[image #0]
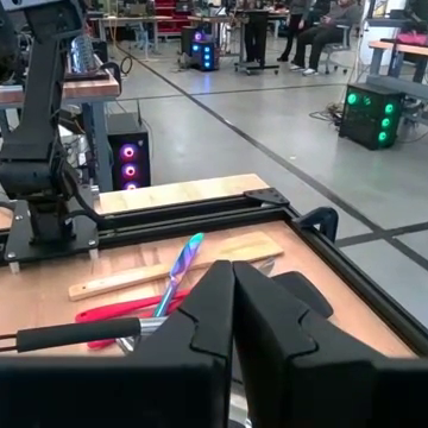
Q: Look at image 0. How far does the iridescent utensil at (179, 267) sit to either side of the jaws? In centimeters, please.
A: 3.7 centimetres to the left.
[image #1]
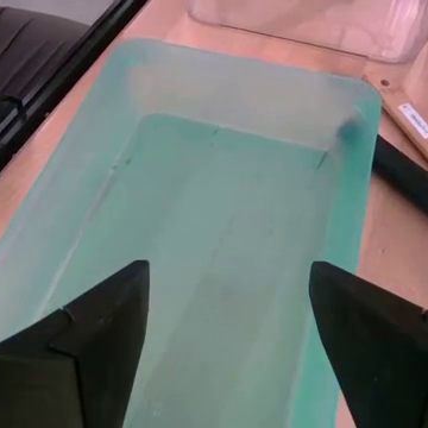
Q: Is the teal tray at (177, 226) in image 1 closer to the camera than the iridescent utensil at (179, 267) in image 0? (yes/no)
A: Yes.
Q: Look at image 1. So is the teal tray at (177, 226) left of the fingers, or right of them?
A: Left.
